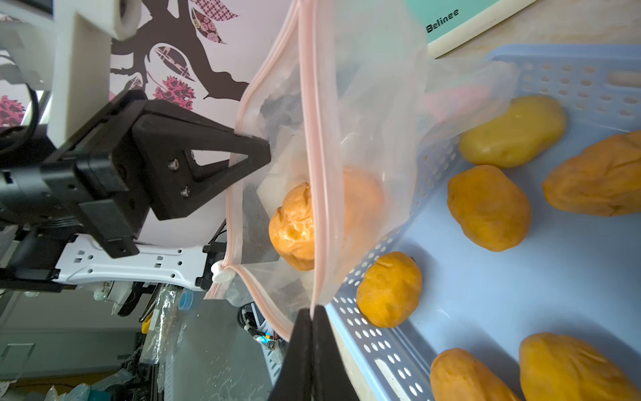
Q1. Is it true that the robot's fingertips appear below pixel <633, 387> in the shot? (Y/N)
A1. N

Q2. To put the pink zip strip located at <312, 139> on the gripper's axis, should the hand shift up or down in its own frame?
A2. up

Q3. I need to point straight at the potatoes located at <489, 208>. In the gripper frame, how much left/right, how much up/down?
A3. right by 6.8 in and down by 0.9 in

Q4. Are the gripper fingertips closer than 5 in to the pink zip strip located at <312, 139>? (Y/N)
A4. Y

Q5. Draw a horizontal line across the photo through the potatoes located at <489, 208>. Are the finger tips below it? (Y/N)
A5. Y

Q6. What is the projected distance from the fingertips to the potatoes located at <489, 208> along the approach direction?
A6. 5.1 in

